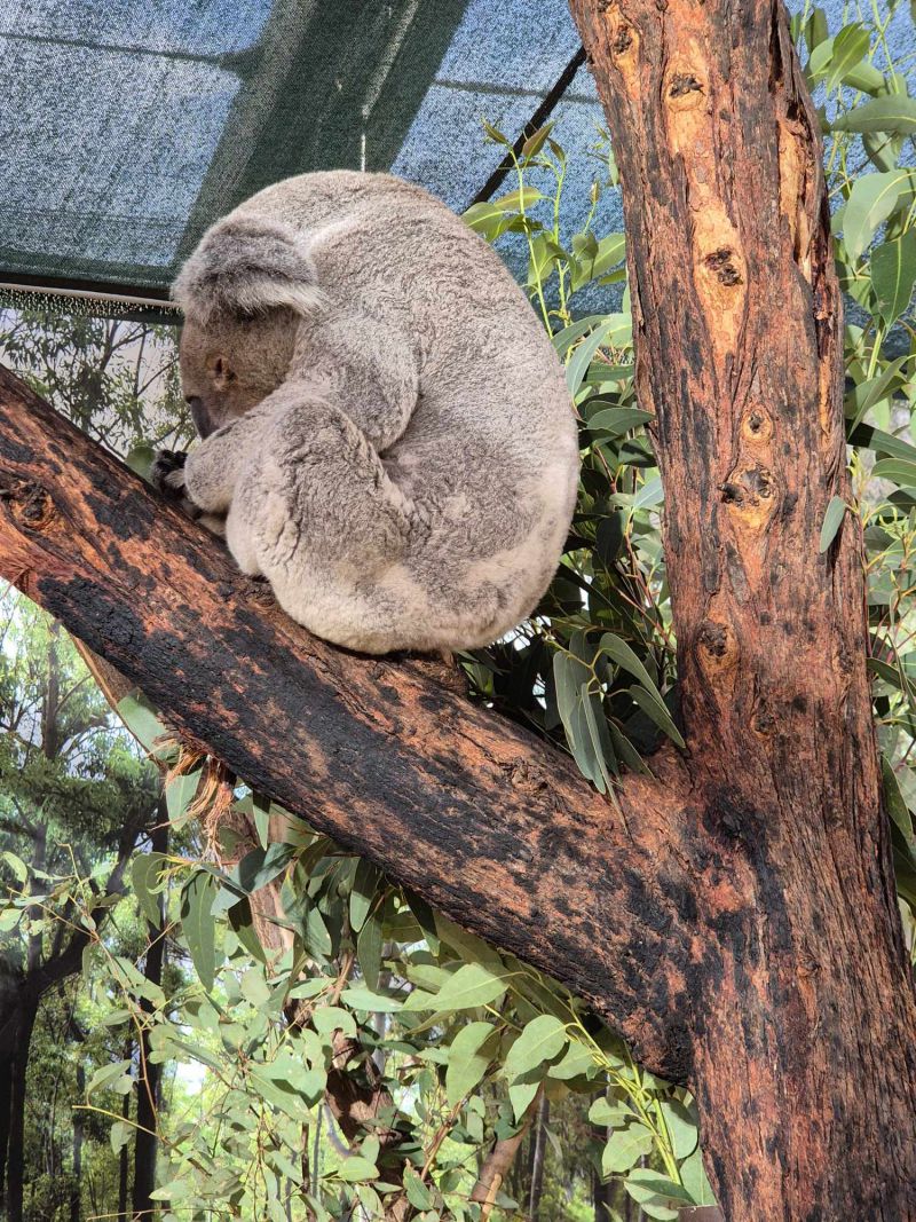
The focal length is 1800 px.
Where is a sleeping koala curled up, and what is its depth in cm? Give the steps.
Pixel: (373, 417)
Edge pixels: (275, 186), (473, 644)
Size in the image = √((473 - 275)² + (644 - 186)²) = 499 px
True size ≈ 47.0 cm
Depth = focal length × true size / size in the image = 1800 × 47.0 / 499 = 169.5 cm
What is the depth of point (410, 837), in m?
1.461
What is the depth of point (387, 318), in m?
1.706
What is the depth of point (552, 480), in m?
1.706
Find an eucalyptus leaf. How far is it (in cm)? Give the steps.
Pixel: (200, 924)
Edge pixels: (197, 870), (207, 991)
Size in the image = √((207 - 197)² + (991 - 870)²) = 121 px
True size ≈ 11.5 cm
Depth = focal length × true size / size in the image = 1800 × 11.5 / 121 = 171.1 cm
